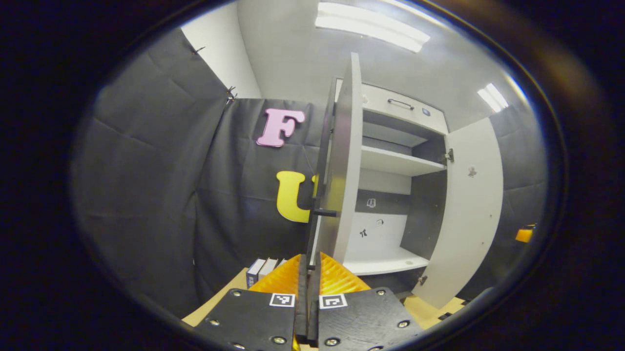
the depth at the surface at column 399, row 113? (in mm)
around 476 mm
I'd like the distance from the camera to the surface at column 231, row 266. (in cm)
around 76.9 cm
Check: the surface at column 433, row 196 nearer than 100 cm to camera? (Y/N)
Y
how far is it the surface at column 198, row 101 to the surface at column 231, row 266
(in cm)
around 119.6 cm
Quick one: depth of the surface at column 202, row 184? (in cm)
around 79.2 cm
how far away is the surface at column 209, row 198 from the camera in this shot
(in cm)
around 79.4 cm
